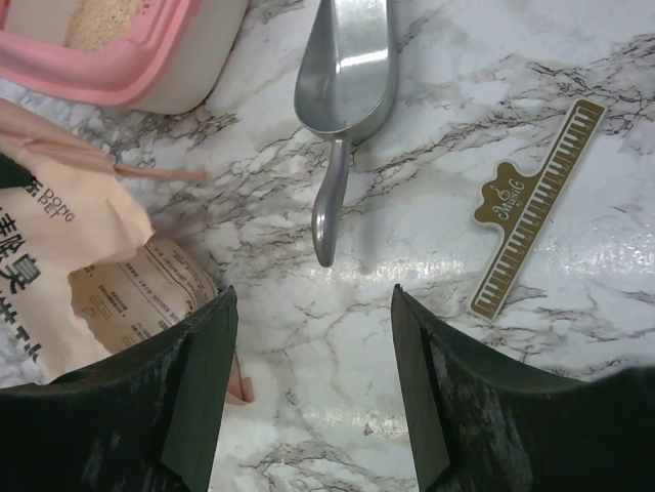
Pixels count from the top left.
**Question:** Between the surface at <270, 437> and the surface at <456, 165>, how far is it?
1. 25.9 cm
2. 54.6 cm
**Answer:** 1

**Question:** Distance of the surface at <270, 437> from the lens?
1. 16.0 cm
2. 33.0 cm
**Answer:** 2

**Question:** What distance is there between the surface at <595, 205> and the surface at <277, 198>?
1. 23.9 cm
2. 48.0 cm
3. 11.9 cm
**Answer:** 1

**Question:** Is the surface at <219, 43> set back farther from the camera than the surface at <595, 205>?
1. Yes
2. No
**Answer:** 1

